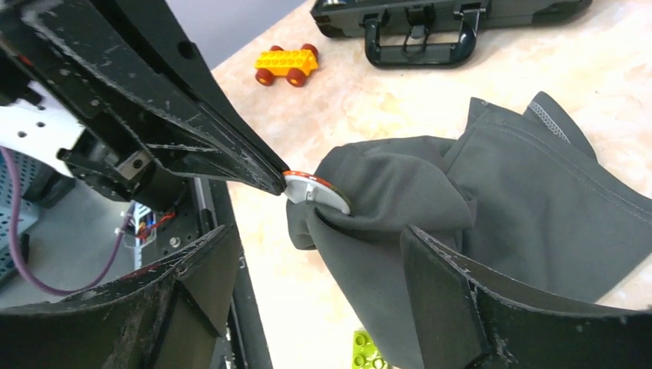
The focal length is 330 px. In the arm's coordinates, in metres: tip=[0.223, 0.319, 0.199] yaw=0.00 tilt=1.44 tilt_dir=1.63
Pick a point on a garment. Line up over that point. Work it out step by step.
Garment: at (508, 191)
Where the gripper would land: (342, 255)
Offset right in the image ≈ 0.103 m
Offset up in the image ≈ 0.075 m
Image right, in the arm's axes = (cos(yaw), sin(yaw)) = (cos(0.00), sin(0.00)) = (1.000, 0.000)
Image up, in the arm's axes = (-sin(yaw), cos(yaw)) = (0.000, 1.000)
Move = offset right × image right + offset up × image up = 0.103 × (1.000, 0.000) + 0.075 × (0.000, 1.000) = (0.103, 0.075) m
Target = tip + move = (0.223, 0.319) + (0.103, 0.075) = (0.326, 0.394) m
Length of the move = √(0.103² + 0.075²) = 0.127 m
Lined up before the move (within 0.02 m)? 0.127 ≥ 0.02, so no
